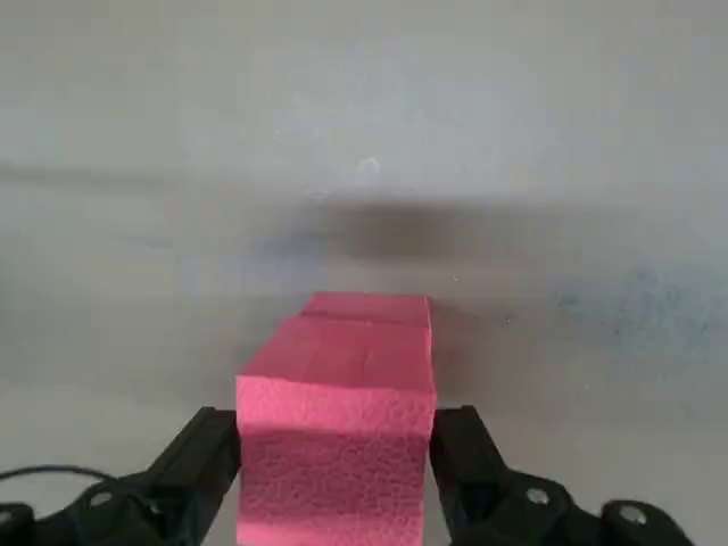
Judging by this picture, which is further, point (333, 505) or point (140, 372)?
point (140, 372)

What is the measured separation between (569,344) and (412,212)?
113 millimetres

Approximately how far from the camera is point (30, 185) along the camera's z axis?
24.7 centimetres

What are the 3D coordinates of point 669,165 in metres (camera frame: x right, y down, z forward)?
(0.152, -0.057, 0.219)

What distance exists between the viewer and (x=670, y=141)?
0.712 ft

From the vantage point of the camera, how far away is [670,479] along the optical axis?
0.253 m

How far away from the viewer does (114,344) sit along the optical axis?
10.34 inches

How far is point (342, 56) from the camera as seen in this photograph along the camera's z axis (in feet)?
0.725

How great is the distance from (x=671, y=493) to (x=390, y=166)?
24.9 cm

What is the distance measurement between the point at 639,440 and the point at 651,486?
0.031 meters

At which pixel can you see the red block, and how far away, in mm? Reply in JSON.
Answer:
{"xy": [338, 445], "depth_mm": 125}

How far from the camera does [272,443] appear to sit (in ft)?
0.417

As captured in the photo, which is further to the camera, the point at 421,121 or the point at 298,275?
the point at 298,275

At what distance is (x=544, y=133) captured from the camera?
221 millimetres

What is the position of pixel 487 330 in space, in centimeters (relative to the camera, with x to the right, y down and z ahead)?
(6.6, 2.9, 24.4)

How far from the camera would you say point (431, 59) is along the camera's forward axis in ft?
0.716

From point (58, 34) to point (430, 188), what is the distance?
21.1 cm
